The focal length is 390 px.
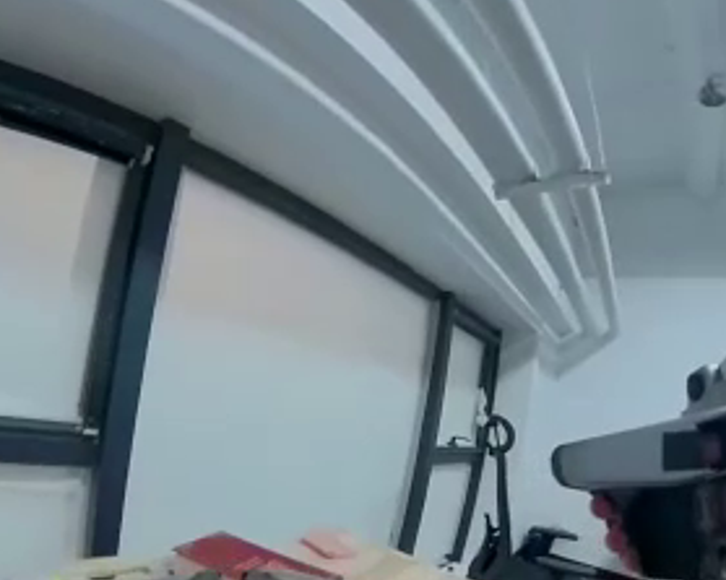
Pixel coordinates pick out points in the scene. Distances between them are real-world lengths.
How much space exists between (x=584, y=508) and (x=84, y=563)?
3.71 m

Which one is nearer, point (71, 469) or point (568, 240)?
point (71, 469)

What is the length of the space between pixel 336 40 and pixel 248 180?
1.671ft

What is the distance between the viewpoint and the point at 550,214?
1867 mm

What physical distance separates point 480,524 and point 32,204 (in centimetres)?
325.9

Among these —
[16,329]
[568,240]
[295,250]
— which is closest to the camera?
[16,329]

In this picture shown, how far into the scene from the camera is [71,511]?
692 millimetres

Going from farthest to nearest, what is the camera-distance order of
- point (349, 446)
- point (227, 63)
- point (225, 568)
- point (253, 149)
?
point (349, 446), point (253, 149), point (227, 63), point (225, 568)

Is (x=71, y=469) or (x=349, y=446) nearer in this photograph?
(x=71, y=469)

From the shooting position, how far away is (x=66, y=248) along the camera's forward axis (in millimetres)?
803

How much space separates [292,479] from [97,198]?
117.9cm

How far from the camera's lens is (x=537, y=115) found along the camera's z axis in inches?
49.85

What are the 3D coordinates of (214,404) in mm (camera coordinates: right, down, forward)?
(-447, 349, 1111)

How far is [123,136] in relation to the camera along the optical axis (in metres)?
0.90

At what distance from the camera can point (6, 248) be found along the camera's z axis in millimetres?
678

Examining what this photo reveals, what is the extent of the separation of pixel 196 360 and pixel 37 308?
486mm

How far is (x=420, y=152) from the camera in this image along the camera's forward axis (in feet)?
5.00

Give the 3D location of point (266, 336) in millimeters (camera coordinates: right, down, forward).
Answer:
(-325, 157, 1325)

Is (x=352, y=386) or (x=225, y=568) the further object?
(x=352, y=386)

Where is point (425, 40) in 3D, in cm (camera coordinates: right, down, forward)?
(19.6, -66.4, 104.8)

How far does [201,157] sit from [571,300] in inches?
107.21

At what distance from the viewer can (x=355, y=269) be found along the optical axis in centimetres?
177.9

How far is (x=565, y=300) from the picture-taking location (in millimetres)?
2939
